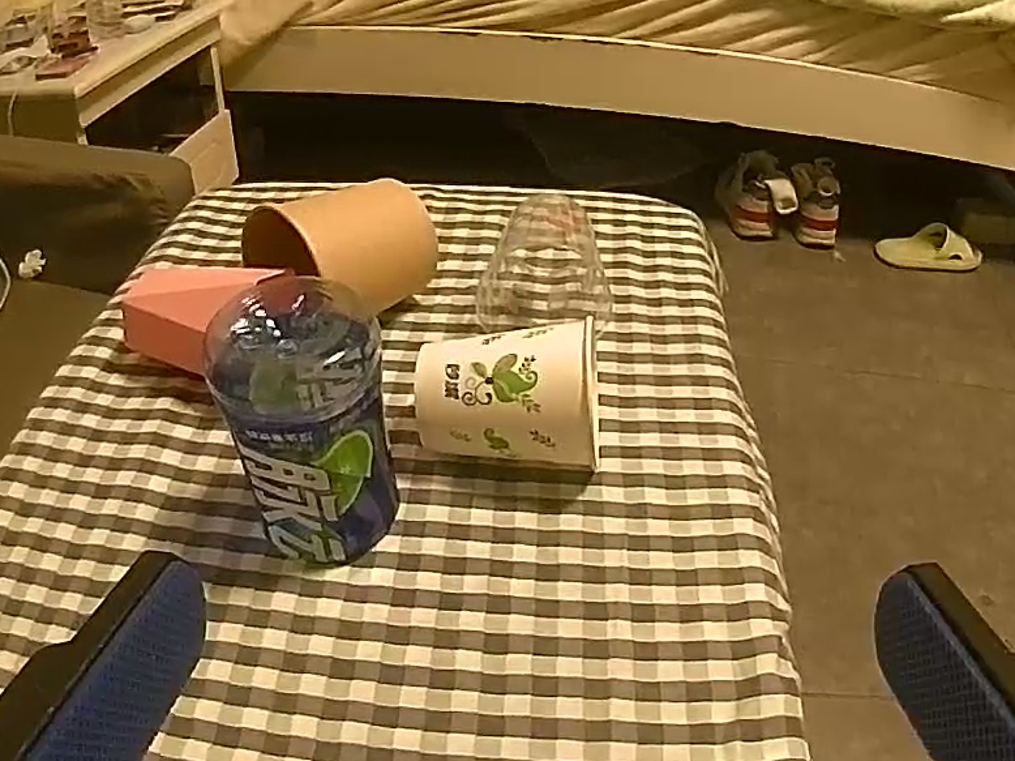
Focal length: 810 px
Q1. Teleop here, how wide is the white printed cup seen at (x=513, y=392) so I can set the jaws in cm? No need to be exact.
A1. Probably around 6 centimetres.

Q2. Tell me how far into the scene the brown paper cup seen at (x=367, y=239) sits, measured from the camera. I need it in cm. No need to be exact.
A2. About 43 centimetres from the camera.

Q3. How long is the white printed cup seen at (x=513, y=392) in cm? No need to be exact.
A3. 8 centimetres.

Q4. Find the distance between the white printed cup seen at (x=513, y=392) and the camera. I need it in cm. No need to be exact.
A4. Approximately 35 centimetres.

